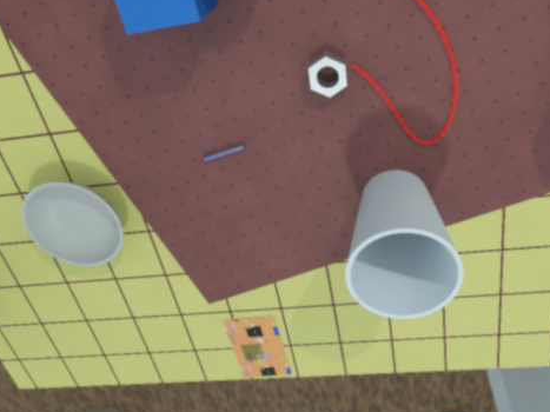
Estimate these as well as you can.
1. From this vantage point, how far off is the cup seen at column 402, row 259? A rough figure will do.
Approximately 40 cm.
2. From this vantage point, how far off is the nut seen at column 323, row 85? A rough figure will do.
Approximately 37 cm.
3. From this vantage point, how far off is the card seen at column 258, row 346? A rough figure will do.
Approximately 54 cm.
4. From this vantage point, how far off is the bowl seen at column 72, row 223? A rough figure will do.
Approximately 48 cm.
